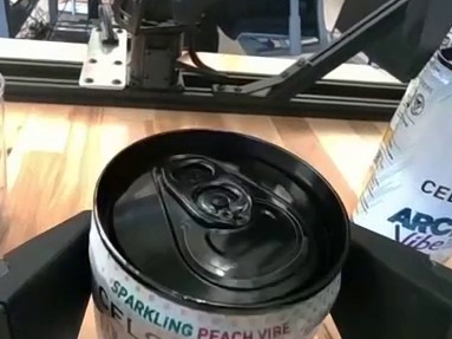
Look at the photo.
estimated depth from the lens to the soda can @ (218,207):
84 mm
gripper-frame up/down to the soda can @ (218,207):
Up: 18 mm
